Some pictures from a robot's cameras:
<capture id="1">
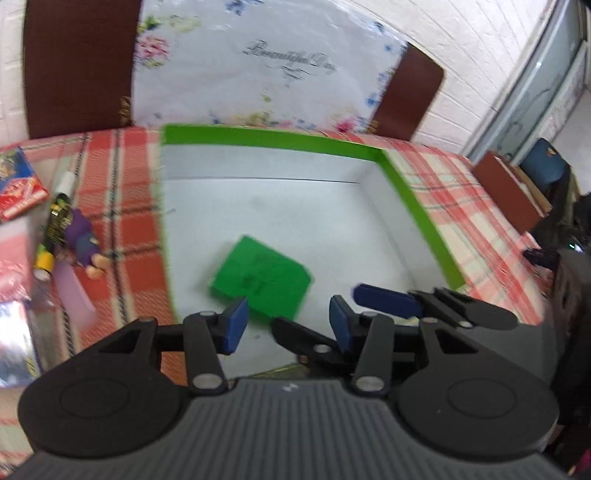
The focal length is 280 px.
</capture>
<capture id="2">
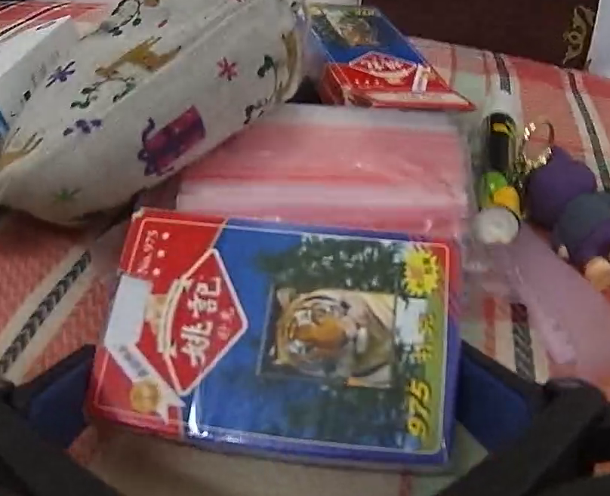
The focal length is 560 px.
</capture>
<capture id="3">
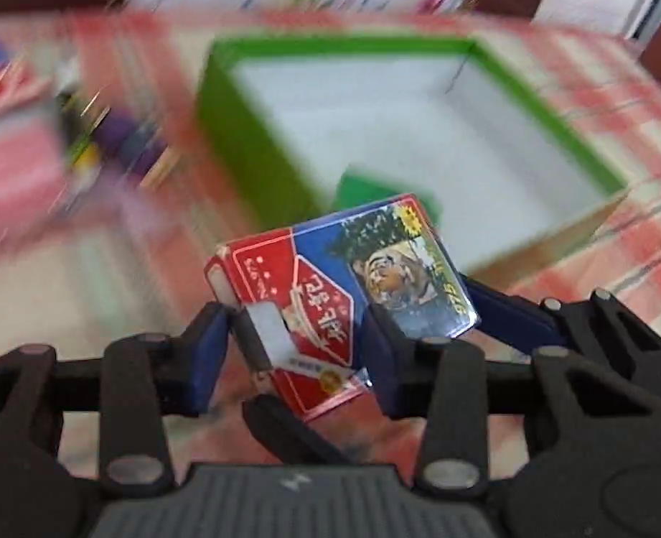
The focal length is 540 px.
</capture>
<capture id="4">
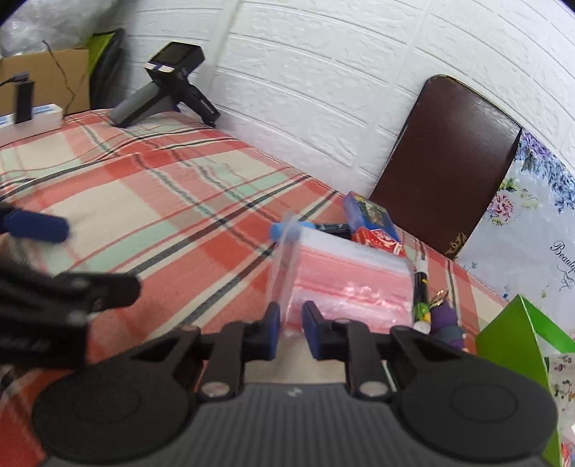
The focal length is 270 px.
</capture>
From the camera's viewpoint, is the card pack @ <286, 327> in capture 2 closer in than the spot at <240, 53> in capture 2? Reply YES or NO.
YES.

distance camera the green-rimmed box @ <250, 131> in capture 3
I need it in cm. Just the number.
29.9

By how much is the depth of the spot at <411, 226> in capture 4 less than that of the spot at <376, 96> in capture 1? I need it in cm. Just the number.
11.8

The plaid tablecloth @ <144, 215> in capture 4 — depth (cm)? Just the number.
19.3

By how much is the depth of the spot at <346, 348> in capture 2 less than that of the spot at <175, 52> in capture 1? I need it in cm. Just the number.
16.7

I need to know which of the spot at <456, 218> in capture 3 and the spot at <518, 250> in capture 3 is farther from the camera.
spot at <456, 218> in capture 3

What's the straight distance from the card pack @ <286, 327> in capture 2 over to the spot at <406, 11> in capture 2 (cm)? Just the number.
33.1

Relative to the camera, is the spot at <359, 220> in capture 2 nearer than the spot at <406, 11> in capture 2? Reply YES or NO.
YES.

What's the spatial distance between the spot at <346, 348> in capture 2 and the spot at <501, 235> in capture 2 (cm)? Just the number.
7.9

